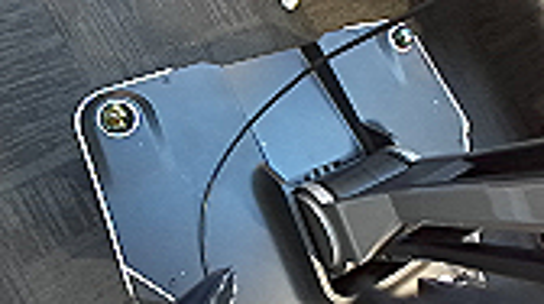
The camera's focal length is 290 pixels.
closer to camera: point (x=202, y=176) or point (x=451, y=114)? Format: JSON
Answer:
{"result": "point (x=202, y=176)"}
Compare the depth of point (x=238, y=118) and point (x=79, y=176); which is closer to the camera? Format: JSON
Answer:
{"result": "point (x=238, y=118)"}
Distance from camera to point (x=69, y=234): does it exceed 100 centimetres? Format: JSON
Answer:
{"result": false}
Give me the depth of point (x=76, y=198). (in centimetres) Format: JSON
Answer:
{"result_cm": 61.4}
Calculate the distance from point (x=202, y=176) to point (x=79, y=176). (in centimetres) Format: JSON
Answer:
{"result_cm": 35.9}
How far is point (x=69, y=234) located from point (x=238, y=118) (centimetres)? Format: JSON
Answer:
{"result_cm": 44.3}
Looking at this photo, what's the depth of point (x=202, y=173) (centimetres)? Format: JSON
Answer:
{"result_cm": 43.9}
